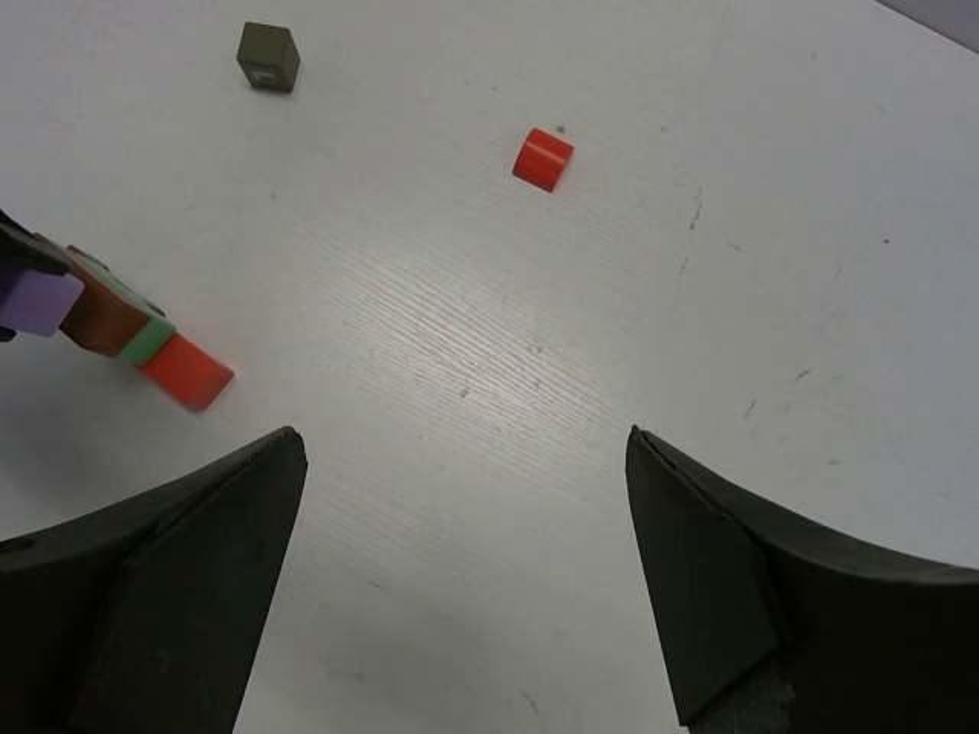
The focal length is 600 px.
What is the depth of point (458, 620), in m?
0.362
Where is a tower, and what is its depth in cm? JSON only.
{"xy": [110, 323], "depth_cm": 29.8}
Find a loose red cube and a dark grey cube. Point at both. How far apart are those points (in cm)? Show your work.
Loose red cube: at (543, 158), depth ≈ 39.8 cm
Dark grey cube: at (268, 57), depth ≈ 38.6 cm
Difference in the image plane ≈ 19.0 cm
Depth difference = 39.8 − 38.6 = 1.2 cm
Distance = √(difference in the image plane² + depth difference²) = √(19.0² + 1.2²) = 19.0 cm
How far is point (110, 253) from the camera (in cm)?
38.8
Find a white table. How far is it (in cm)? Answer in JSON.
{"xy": [505, 352], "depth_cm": 39.1}
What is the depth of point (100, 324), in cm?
29.3
